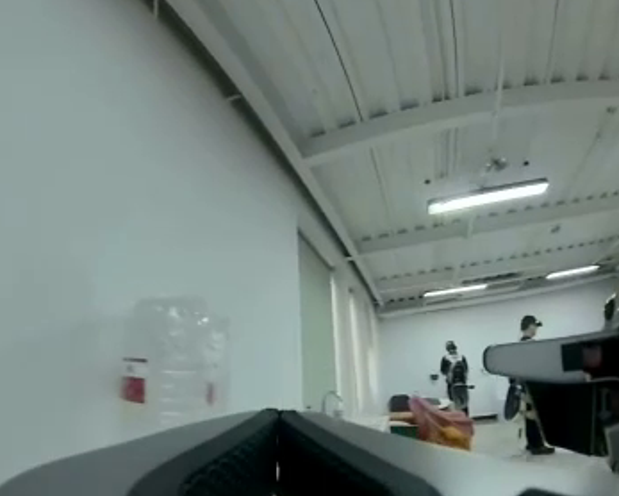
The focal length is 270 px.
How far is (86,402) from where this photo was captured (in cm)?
44.9

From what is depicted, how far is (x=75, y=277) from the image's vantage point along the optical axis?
52.2 cm

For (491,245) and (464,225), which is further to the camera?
(491,245)

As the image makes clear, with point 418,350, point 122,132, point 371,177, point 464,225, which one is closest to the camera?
point 122,132

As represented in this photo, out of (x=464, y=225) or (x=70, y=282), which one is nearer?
(x=70, y=282)

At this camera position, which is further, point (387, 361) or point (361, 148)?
point (387, 361)

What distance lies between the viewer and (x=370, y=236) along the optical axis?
11.535 ft

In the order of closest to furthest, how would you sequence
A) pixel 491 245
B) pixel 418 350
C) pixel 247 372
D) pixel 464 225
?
pixel 247 372, pixel 464 225, pixel 491 245, pixel 418 350

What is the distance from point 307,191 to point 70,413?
245.8cm

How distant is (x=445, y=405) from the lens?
10.299 feet

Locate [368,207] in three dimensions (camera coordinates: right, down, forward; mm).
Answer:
(639, -439, 2943)

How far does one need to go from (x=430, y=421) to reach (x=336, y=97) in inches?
120.76

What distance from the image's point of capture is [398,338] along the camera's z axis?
4994 millimetres

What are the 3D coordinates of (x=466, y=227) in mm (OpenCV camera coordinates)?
(1894, -278, 3104)

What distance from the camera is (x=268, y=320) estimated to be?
137.9 cm

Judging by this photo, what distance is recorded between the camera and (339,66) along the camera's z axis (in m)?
1.550

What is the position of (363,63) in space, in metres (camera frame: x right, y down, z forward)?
(0.349, -1.143, 1.536)

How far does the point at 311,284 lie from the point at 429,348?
11.248 ft

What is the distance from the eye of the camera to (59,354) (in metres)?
0.431

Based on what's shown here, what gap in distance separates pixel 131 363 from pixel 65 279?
10.75 inches

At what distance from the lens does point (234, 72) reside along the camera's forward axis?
133.4 cm

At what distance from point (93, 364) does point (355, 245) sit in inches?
131.33

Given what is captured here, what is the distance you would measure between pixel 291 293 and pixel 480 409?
476.9cm
